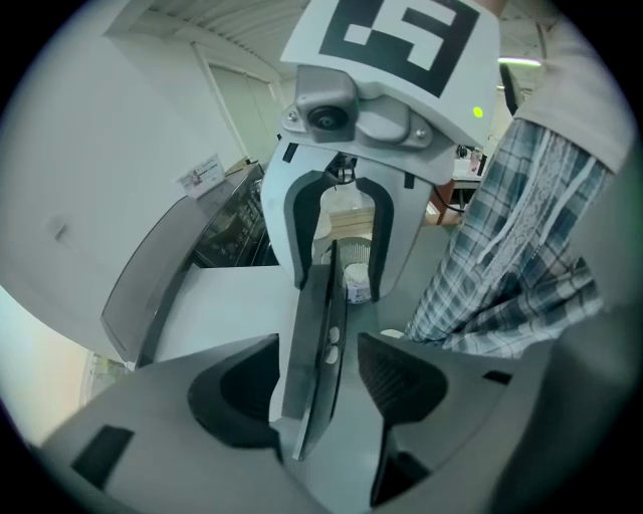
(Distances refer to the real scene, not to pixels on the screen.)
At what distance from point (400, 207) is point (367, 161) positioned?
44mm

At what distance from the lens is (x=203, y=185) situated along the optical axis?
1.231 feet

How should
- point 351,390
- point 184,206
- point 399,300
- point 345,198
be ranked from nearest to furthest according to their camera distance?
point 184,206
point 351,390
point 399,300
point 345,198

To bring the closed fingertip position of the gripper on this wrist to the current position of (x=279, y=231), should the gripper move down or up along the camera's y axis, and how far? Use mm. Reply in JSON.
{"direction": "up", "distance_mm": 81}

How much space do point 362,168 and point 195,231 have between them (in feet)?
0.98

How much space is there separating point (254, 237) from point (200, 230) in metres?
0.14

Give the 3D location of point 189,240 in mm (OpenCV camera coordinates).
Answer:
(-233, -38, 223)

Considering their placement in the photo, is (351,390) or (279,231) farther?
(351,390)

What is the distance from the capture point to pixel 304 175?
115 mm

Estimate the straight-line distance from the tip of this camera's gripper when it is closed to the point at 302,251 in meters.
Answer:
0.07

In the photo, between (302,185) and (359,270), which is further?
(359,270)

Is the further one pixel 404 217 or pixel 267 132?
pixel 267 132

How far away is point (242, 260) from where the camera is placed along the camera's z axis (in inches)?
12.32

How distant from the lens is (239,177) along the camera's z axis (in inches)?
14.81

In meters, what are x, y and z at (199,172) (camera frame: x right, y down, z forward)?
(-0.357, -0.267, 0.345)

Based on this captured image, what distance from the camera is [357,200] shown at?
7.003ft

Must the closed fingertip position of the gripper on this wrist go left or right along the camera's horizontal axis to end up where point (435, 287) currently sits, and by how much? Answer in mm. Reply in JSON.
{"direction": "right", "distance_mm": 329}

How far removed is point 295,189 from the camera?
120mm

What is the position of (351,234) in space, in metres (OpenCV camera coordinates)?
(0.329, -0.278, 1.534)

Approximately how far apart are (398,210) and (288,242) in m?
0.10

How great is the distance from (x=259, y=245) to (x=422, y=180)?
36.5 cm

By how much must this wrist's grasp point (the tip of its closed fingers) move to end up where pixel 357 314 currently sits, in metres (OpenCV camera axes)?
(0.239, 0.296, 0.835)

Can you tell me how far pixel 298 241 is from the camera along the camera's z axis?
5.40 inches

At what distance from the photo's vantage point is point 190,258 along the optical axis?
203 mm

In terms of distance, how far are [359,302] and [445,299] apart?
2.083 ft

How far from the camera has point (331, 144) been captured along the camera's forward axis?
0.10 meters

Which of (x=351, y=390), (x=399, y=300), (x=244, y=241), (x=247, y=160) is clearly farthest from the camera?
(x=247, y=160)
